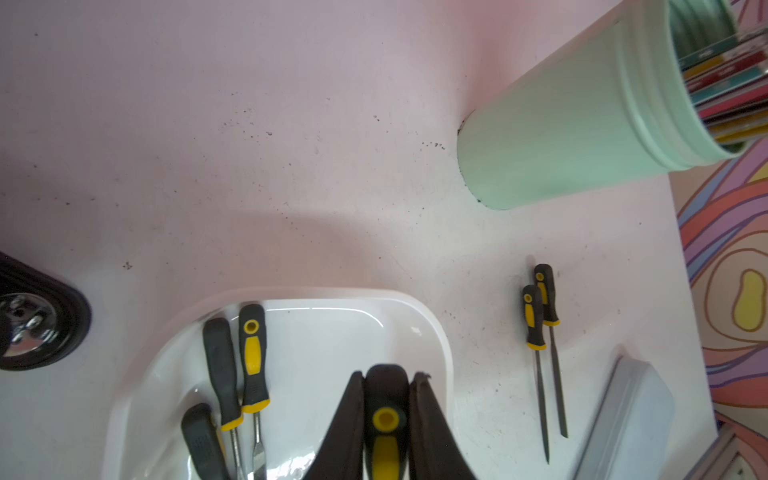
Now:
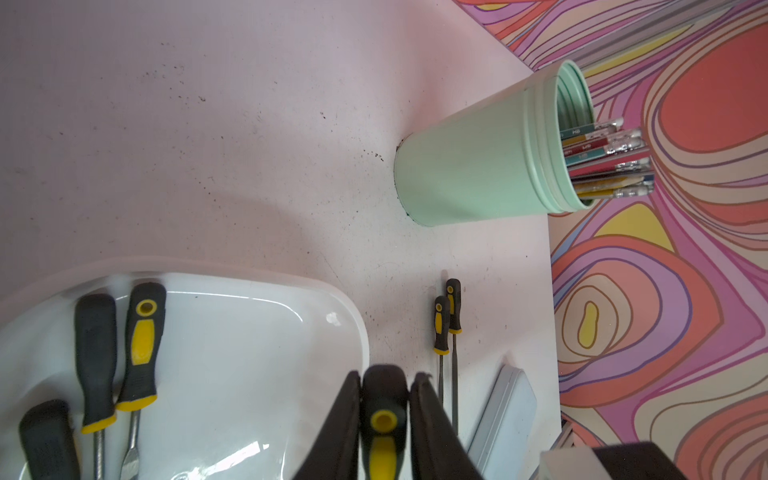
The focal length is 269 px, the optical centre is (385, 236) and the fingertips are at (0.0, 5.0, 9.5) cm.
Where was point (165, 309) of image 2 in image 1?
[266, 326]
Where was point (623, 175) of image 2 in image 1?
out of view
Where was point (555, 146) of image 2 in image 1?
[672, 82]
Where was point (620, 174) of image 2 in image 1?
out of view
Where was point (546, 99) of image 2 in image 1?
[651, 23]
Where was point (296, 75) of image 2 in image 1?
[346, 85]
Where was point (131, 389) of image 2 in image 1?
[250, 394]
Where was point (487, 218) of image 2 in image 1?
[579, 190]
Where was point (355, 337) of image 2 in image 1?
[434, 338]
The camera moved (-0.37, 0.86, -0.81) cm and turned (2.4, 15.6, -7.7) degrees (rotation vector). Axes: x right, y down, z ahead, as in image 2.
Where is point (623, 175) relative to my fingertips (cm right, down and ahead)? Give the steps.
In image 1: out of view, so can't triangulate
Estimated depth ≈ 19.6 cm
Right of the camera ≈ 17.4 cm
Down from the camera ≈ -4.1 cm
Offset = (right, down, depth) - fingertips = (17.4, -4.1, 19.6) - (0.0, 5.0, 9.5) = (17.4, -9.1, 10.1) cm
Is that point where the fingertips would close? no
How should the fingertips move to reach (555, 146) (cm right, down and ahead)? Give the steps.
In image 1: (672, 82)
Lens distortion: small
With the camera's turn undone = (672, 82) rotated by (-2.4, -15.6, 7.7) degrees = (557, 153)
Parallax in y = 153 - 146 = 7 px, too small to triangulate
Estimated depth ≈ 17.3 cm
Right of the camera ≈ 11.0 cm
Down from the camera ≈ -5.4 cm
Offset = (right, down, depth) - fingertips = (11.0, -5.4, 17.3) - (0.0, 5.0, 9.5) = (11.0, -10.4, 7.8) cm
Is that point where the fingertips would close? no
